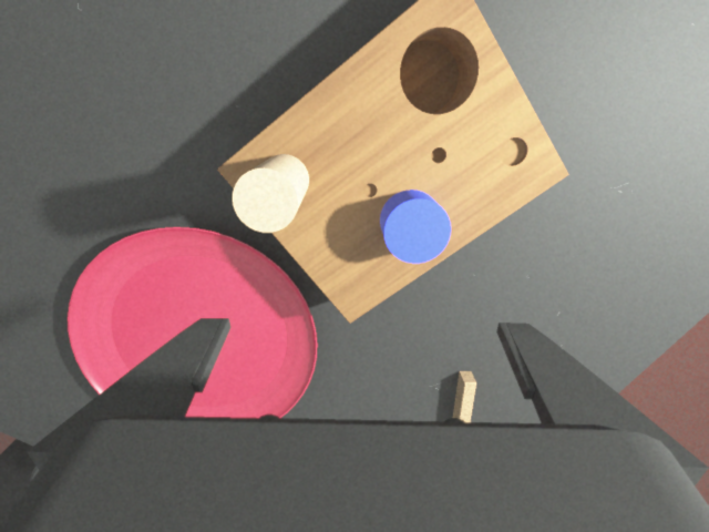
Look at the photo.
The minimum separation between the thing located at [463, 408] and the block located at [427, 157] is 12 centimetres.
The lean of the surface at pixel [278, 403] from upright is 63 deg.
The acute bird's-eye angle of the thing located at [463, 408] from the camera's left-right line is 88 deg.
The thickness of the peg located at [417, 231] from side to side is 4 centimetres.
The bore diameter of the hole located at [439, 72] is 5 centimetres.
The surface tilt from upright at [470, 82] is 0 deg.
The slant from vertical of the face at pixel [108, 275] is 67 deg.
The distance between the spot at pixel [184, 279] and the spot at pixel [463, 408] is 27 centimetres.
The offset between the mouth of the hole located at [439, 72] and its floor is 5 centimetres.
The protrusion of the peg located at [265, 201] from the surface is 7 centimetres.
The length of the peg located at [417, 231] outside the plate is 3 centimetres.
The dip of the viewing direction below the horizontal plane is 69 deg.
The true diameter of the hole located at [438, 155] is 1 centimetre.
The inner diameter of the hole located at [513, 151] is 2 centimetres.
